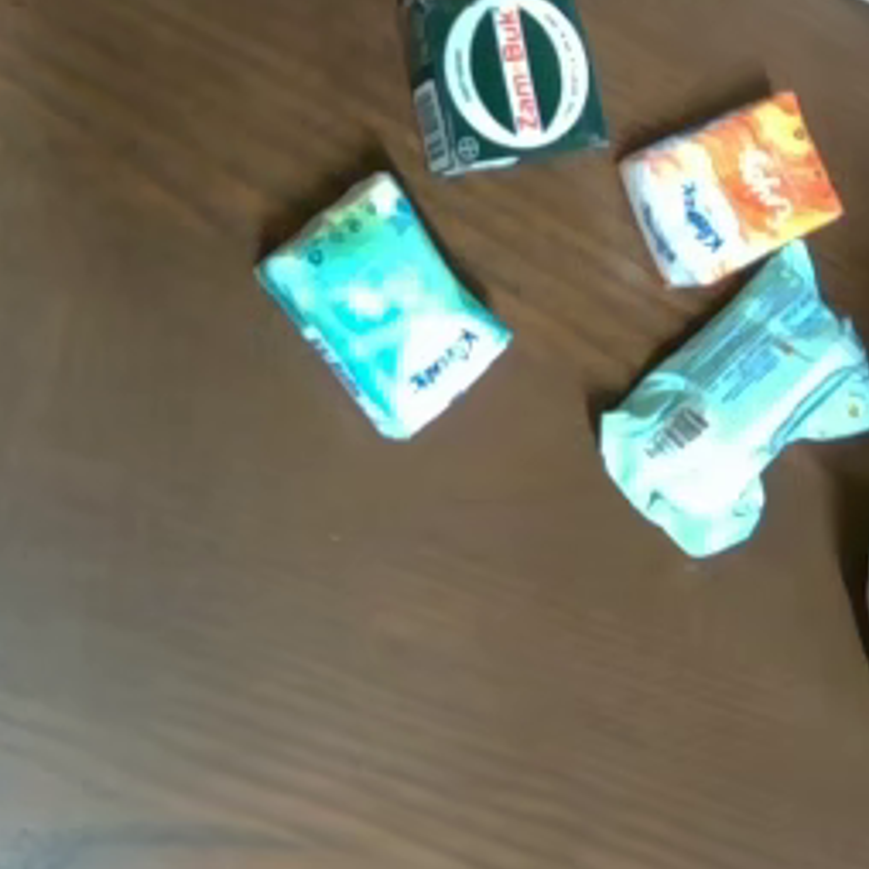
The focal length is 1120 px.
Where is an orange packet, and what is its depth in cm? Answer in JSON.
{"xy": [733, 193], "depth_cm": 41.2}
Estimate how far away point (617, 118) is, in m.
0.433
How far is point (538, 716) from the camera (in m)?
0.399
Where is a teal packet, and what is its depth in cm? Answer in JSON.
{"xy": [374, 299], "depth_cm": 35.7}
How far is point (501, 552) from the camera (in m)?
0.399
